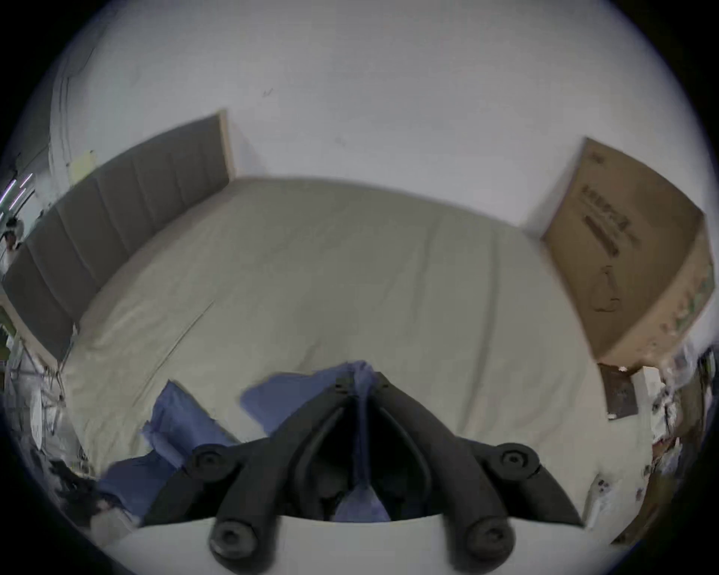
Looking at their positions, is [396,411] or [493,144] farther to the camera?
[493,144]

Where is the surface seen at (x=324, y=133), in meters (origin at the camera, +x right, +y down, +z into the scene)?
(-0.134, -0.598, 0.676)

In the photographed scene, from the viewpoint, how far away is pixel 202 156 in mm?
634

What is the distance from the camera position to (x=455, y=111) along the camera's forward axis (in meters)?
0.498

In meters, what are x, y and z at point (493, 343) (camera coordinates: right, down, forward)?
(0.241, 0.100, 0.328)

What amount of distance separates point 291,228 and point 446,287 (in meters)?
0.408

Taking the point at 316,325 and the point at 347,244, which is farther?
the point at 347,244

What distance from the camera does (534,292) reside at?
42.3cm

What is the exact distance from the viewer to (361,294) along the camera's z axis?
0.389m

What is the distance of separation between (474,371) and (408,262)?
26.6 cm

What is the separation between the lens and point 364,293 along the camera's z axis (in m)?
0.391

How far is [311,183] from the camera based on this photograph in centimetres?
77.3

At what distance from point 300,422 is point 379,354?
10.07 inches

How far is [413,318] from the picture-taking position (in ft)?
1.180

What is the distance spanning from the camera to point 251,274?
40.8 cm

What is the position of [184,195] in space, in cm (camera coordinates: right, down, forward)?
(-72.2, -38.2, 62.8)

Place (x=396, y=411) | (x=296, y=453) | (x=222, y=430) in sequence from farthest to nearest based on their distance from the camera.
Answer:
(x=222, y=430), (x=396, y=411), (x=296, y=453)

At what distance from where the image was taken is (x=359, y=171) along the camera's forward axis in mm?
761

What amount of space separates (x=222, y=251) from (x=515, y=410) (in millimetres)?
695

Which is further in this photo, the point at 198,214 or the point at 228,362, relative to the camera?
the point at 198,214

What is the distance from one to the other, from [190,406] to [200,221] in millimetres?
612

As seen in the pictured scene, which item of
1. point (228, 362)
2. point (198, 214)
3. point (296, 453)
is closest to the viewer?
point (296, 453)

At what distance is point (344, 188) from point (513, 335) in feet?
2.332
